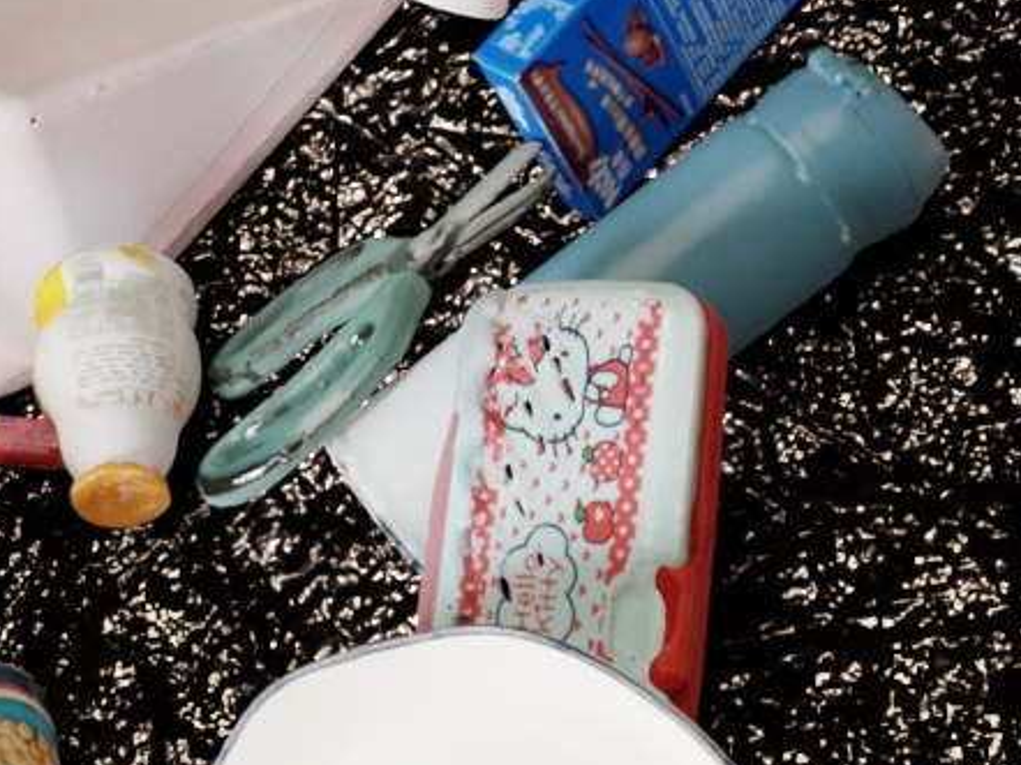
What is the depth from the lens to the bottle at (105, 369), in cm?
78.9
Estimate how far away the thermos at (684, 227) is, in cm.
69.5
